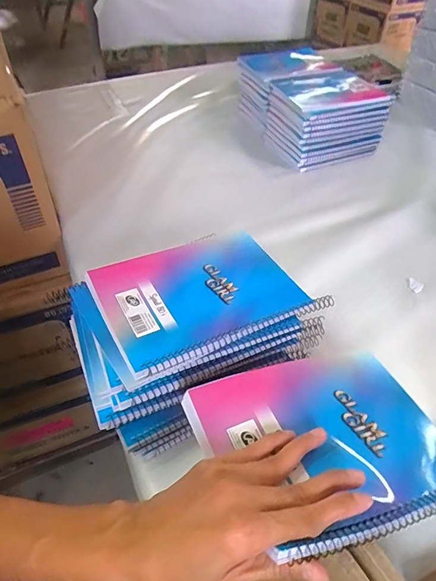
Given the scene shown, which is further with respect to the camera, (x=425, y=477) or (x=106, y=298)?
(x=106, y=298)

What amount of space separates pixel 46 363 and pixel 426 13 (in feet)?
3.94

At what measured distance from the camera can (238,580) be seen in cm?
23.5

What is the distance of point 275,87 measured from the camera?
2.889ft

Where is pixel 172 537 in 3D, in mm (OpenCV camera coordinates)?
(-26, 142, 235)

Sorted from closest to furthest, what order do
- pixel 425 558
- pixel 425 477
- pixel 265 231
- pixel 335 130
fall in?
pixel 425 477
pixel 425 558
pixel 265 231
pixel 335 130

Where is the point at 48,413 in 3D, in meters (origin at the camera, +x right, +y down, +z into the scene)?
(-0.407, 0.294, 0.977)

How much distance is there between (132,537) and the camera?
0.25 metres

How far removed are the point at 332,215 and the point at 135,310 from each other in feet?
1.56

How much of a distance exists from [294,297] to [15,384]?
2.302ft

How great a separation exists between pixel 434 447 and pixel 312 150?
64.9 cm

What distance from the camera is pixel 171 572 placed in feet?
0.76

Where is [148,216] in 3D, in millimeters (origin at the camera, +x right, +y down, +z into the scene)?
(-122, -130, 714)

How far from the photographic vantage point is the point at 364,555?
0.26 metres

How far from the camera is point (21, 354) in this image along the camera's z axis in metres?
0.80

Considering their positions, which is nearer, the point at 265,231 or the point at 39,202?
the point at 39,202

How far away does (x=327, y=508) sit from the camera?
0.805ft

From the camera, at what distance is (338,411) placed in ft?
1.10

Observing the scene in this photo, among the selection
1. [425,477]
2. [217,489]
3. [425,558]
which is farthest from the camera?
[425,558]

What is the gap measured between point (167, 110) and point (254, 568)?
3.379 feet

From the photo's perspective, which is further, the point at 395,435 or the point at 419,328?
the point at 419,328

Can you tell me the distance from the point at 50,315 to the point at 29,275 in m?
0.10

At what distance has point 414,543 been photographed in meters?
0.36
